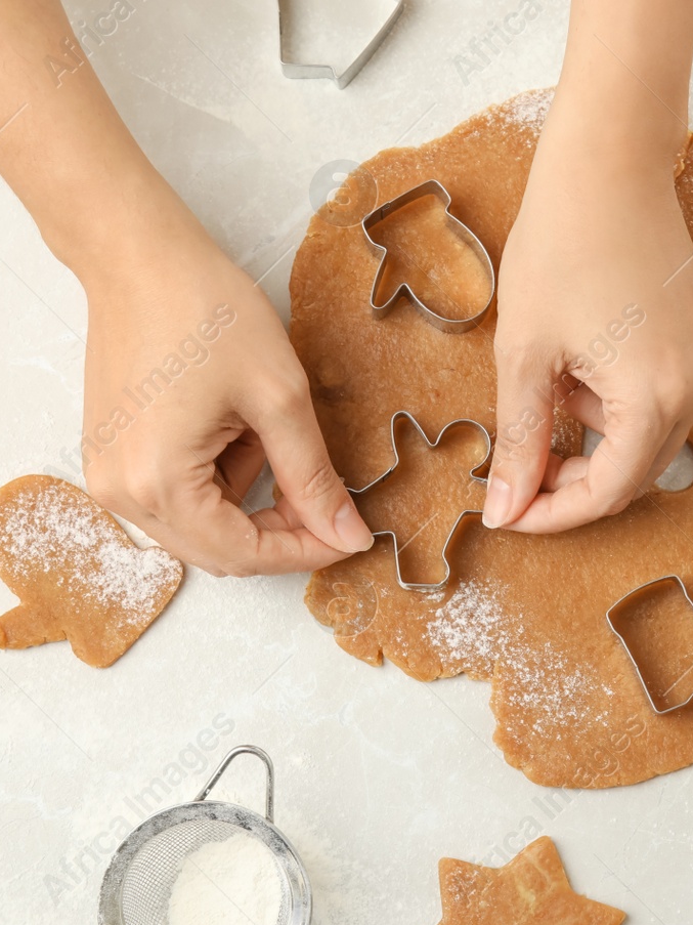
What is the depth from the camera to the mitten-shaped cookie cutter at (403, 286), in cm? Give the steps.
Edge pixels: (435, 179), (436, 326)
Real size across the line of sight ≈ 6.1 cm
Size in pixels = √((436 - 435)² + (326 - 179)²) = 147 px
Focal length ≈ 1960 px
Distance = focal length · real size / size in pixels = 1960 · 6.1 / 147 = 81.3 cm
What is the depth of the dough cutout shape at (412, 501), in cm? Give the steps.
Edge pixels: (405, 411), (406, 589)
Real size across the line of sight ≈ 7.2 cm
Size in pixels = √((406 - 405)² + (589 - 411)²) = 178 px
Distance = focal length · real size / size in pixels = 1960 · 7.2 / 178 = 79.3 cm
